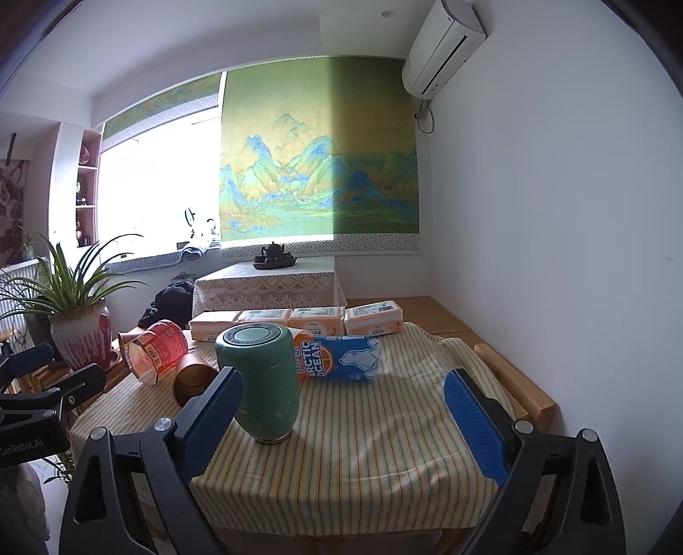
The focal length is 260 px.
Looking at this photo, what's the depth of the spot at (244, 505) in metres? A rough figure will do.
0.2
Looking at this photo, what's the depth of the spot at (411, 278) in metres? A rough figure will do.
1.9
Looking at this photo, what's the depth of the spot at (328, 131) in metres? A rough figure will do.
1.6
